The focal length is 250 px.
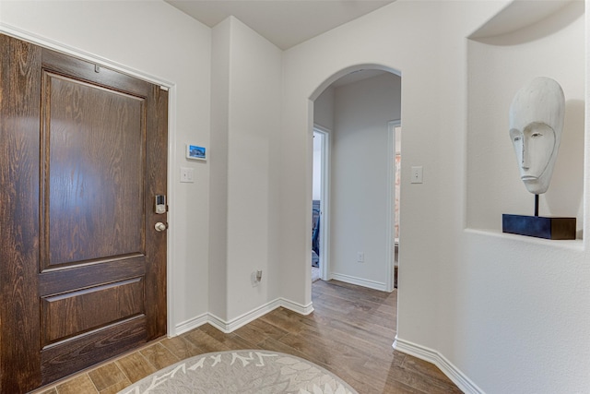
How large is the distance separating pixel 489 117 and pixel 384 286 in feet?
6.79

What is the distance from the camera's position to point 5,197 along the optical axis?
4.23 ft

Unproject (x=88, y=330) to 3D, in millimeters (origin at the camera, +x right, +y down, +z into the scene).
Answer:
(-1284, 829, 1572)

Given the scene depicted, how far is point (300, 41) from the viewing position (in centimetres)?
237

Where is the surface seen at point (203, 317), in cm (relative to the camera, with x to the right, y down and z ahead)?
(-78, 103, 215)

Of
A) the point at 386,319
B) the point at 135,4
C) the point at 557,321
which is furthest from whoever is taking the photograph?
the point at 386,319

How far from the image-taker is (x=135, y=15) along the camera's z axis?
174 cm

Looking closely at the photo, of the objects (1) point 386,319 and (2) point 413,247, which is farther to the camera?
(1) point 386,319

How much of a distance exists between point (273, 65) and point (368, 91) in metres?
1.26

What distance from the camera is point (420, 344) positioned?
1.71 metres

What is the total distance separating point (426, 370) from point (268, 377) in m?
0.98

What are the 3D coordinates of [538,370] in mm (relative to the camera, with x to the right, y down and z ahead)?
(1026, 729, 1066)

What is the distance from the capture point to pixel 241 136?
212cm

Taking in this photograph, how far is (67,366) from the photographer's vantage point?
58.6 inches

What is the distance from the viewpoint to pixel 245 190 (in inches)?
85.6

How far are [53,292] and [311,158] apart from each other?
6.61 ft

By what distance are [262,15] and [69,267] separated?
2.22 metres

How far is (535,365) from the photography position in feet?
3.55

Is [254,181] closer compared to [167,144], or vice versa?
[167,144]

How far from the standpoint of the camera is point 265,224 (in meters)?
2.37

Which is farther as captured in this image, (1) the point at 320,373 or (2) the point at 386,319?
(2) the point at 386,319

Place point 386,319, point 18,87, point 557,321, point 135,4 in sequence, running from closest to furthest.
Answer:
point 557,321 → point 18,87 → point 135,4 → point 386,319

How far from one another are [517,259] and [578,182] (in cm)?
49
